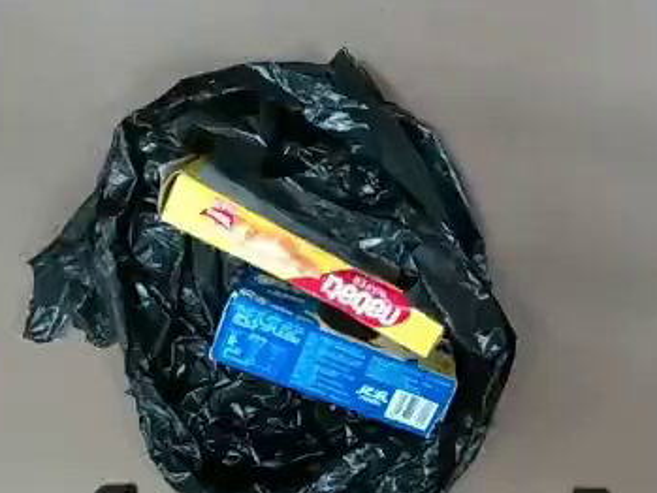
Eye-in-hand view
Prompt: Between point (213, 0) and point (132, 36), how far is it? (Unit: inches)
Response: Around 2.5 in, point to point.

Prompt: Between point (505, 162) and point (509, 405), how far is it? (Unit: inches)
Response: Around 8.2 in, point to point.

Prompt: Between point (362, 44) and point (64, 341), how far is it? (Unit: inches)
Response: Around 13.2 in, point to point.

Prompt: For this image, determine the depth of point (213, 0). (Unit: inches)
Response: It's roughly 20.3 in from the lens.

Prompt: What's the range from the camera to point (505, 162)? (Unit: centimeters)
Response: 53.8 cm from the camera.

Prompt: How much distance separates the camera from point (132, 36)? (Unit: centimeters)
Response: Somewhere near 52.7 cm.

